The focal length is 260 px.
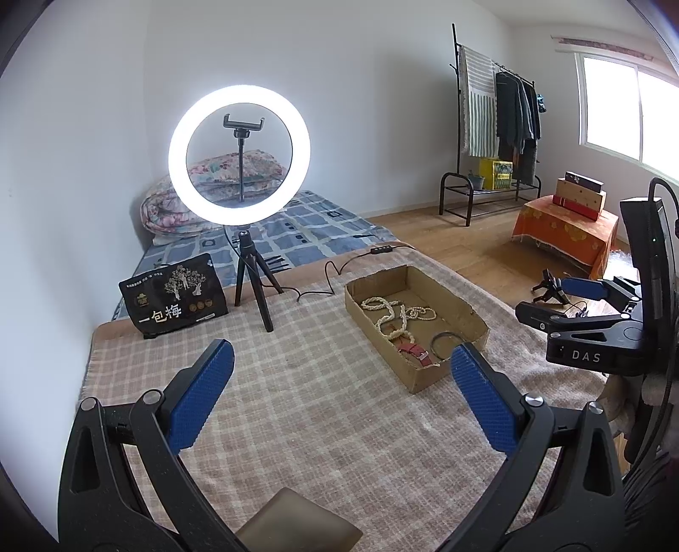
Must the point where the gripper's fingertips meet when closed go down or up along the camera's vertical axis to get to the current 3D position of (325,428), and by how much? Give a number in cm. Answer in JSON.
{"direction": "down", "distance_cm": 19.0}

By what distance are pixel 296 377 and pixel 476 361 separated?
36.7 centimetres

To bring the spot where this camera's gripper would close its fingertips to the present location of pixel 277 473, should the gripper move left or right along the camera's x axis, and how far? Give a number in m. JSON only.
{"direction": "left", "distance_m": 0.081}

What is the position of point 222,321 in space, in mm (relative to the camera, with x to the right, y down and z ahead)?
(-263, 119, 532)

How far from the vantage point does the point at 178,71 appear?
0.992m

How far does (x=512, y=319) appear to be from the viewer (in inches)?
18.13

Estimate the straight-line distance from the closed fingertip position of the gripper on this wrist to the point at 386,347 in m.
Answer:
0.294

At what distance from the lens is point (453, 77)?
1.771m

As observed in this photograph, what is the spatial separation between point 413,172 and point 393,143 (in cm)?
32.8

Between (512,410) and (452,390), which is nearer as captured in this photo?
(512,410)

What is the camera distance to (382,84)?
1590mm

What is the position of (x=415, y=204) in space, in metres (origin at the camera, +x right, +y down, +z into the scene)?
(0.665, -0.560, 2.206)

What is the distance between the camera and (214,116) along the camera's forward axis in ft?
1.155

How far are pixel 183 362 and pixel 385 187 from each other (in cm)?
190.5

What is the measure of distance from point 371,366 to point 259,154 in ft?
3.508

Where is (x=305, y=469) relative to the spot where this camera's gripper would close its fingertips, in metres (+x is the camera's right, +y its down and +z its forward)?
(-0.045, 0.223, 0.130)

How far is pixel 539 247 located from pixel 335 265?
5.166 feet

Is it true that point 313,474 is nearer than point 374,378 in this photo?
Yes

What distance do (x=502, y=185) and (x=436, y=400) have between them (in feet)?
7.534

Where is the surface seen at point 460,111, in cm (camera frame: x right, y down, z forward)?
(91.7, -119.8, 158.3)

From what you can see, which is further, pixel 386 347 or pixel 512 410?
pixel 386 347

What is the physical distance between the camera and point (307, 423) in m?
0.325

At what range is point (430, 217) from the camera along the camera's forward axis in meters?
2.017

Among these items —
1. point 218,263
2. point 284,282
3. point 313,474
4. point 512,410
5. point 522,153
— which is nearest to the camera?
point 512,410

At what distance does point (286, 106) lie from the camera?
15.11 inches

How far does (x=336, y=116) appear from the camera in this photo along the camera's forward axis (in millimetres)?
1585

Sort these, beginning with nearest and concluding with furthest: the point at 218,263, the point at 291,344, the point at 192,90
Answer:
the point at 291,344 → the point at 218,263 → the point at 192,90
